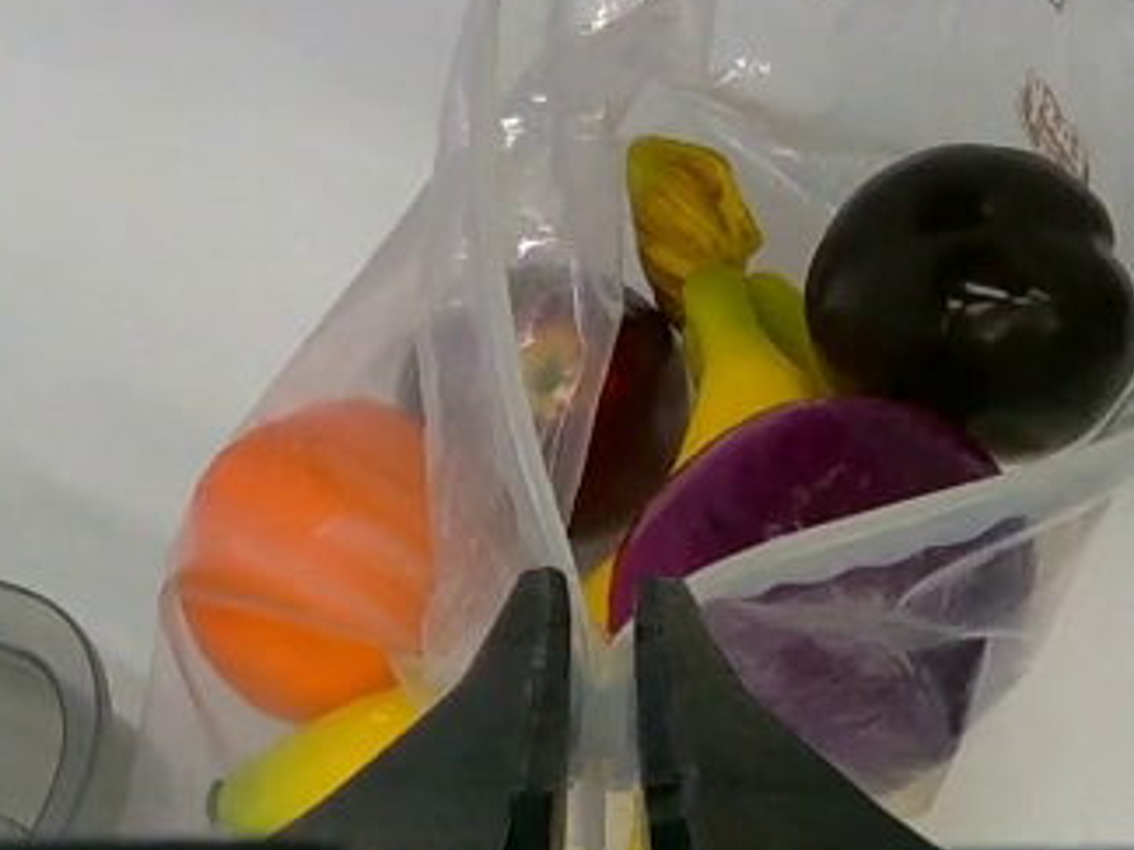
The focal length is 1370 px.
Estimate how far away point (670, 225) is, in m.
0.300
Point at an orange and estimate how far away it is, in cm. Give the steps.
Pixel: (306, 568)
Edges: (290, 418), (314, 718)
Apparent size = √((314 - 290)² + (718 - 418)²) = 301 px
Actual size ≈ 6.9 cm
Depth = focal length × actual size / apparent size = 1370 × 6.9 / 301 = 31.4 cm
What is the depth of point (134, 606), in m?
0.435
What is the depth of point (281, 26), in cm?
53.0
